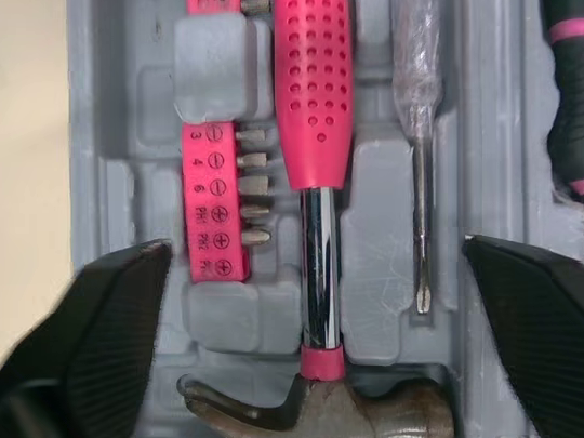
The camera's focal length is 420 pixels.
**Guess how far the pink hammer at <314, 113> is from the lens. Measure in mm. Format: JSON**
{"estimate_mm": 115}

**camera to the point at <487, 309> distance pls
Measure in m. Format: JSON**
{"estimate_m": 0.093}

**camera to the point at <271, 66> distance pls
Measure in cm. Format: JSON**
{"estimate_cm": 12.3}

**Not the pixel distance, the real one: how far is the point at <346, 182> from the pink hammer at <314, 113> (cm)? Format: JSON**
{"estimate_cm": 2.2}

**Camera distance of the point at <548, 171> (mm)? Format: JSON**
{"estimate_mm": 113}

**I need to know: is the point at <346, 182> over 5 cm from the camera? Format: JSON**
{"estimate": true}

